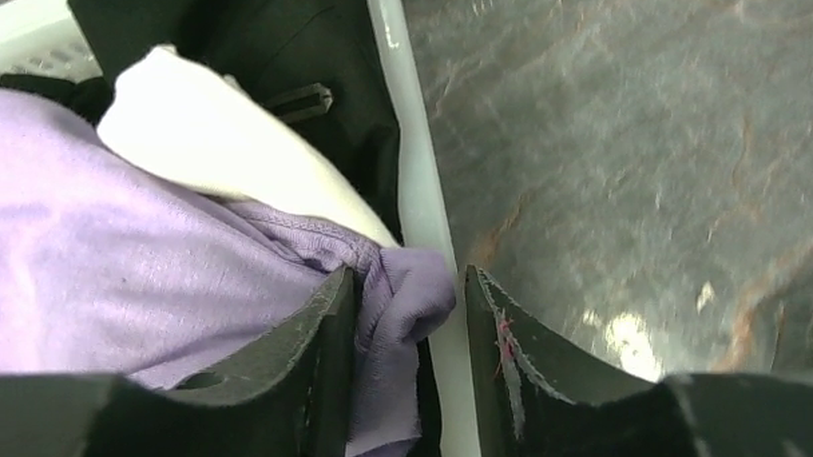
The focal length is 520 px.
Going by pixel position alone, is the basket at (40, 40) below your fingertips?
No
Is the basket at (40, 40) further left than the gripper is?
Yes
